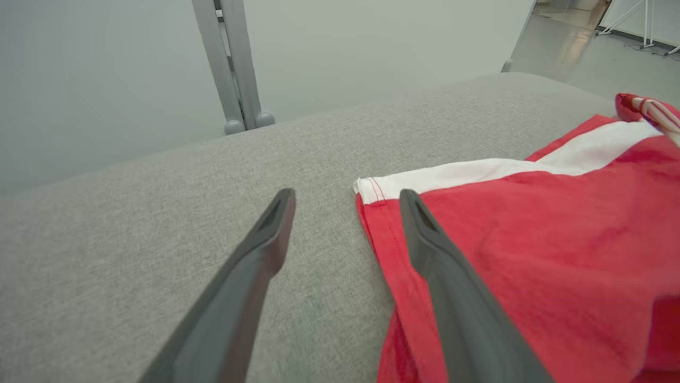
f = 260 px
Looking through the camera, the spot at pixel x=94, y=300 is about 136 millimetres away.
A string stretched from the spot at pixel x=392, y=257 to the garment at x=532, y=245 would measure 85 millimetres.
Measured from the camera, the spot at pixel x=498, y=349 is 53 millimetres away.
